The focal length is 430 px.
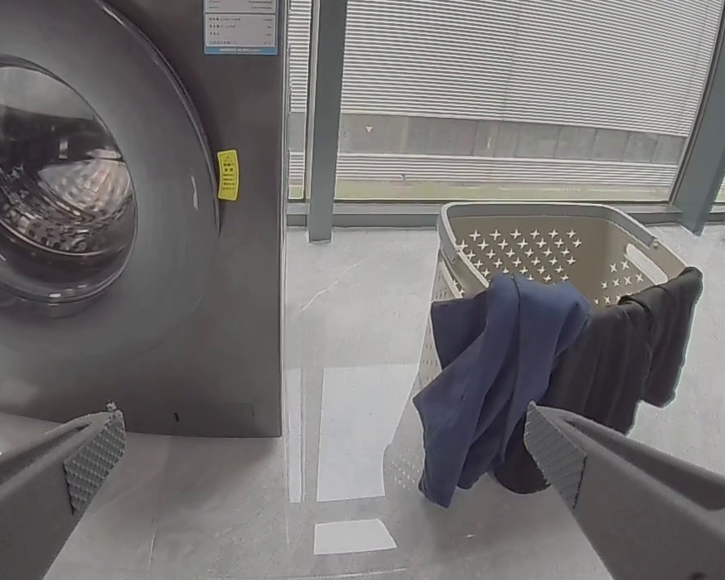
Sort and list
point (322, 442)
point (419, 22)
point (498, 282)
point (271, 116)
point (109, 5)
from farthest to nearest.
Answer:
1. point (419, 22)
2. point (322, 442)
3. point (498, 282)
4. point (271, 116)
5. point (109, 5)

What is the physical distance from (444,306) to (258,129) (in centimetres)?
31.5

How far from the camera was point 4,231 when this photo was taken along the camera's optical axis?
0.467m

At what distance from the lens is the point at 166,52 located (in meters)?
0.320

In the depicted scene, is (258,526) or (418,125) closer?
(258,526)

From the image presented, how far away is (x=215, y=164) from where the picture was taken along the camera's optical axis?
15.51 inches

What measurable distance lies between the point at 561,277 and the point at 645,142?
3.335 ft

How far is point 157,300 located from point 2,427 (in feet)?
1.653

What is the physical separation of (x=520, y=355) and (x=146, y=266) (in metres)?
0.430

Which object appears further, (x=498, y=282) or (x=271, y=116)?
(x=498, y=282)

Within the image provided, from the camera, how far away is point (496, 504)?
0.663 meters

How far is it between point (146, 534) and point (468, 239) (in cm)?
68.2

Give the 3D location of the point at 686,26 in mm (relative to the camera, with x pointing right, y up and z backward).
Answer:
(1180, 851, -1143)

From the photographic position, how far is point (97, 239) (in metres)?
0.461

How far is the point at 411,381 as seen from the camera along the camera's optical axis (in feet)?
2.799

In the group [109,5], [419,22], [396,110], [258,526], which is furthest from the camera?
[396,110]

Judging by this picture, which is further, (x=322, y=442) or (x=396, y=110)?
(x=396, y=110)

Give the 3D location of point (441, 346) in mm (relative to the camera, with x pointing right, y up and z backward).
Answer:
(104, -76, -580)

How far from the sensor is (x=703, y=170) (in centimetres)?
139.6

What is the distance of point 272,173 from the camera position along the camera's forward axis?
1.353 ft

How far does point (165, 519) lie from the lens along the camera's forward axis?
22.64 inches

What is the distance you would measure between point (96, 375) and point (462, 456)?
516 millimetres

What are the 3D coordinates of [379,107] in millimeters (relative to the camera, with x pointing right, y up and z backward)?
(54, 519, -1164)
